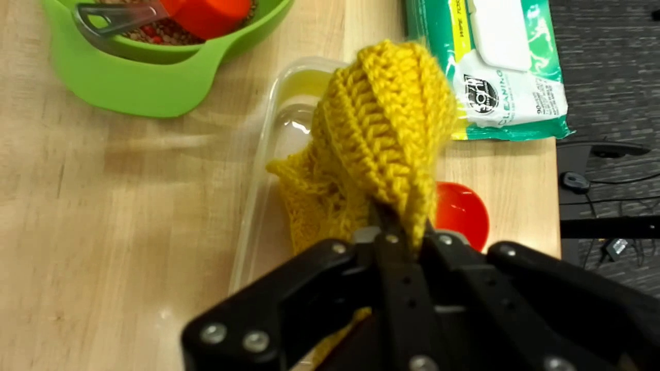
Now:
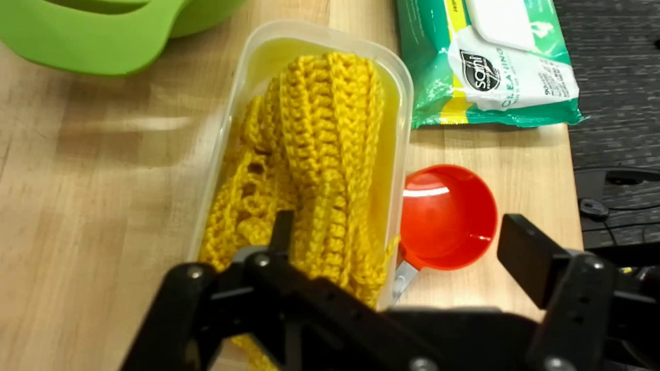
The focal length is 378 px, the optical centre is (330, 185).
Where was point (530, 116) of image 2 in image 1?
[523, 130]
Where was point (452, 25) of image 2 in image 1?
[458, 50]
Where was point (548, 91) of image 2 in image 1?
[540, 110]
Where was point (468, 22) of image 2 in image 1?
[472, 46]
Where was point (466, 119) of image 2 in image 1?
[466, 135]
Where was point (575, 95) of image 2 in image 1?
[564, 111]
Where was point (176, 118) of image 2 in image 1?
[208, 135]
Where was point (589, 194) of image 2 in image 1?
[573, 168]
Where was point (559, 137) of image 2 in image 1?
[547, 146]
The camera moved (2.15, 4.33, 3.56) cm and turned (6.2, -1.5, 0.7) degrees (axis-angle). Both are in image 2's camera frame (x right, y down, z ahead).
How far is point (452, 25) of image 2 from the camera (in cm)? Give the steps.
Same point in image 1: (458, 50)
Lens distortion: small
Without the rotation = (458, 50) rotated by (-6.2, 1.5, -0.7) degrees = (463, 92)
Disparity in y = 92 - 25 = 67 px
Pixels from centre = 92 - 185 = -93 px
Depth = (focal length * move down - pixels from centre * move ahead) / disparity = (378 * 4.33 - (-93) * 3.56) / 67 = (1636.74 - (-331.08)) / 67 = 1967.82 / 67 = 29.4 cm
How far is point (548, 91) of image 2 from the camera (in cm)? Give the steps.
Same point in image 1: (540, 110)
Lens distortion: small
Without the rotation = (540, 110) rotated by (-6.2, 1.5, -0.7) degrees = (549, 148)
Disparity in y = 148 - 91 = 57 px
Pixels from centre = 148 - 185 = -37 px
Depth = (focal length * move down - pixels from centre * move ahead) / disparity = (378 * 4.33 - (-37) * 3.56) / 57 = (1636.74 - (-131.72)) / 57 = 1768.46 / 57 = 31.0 cm
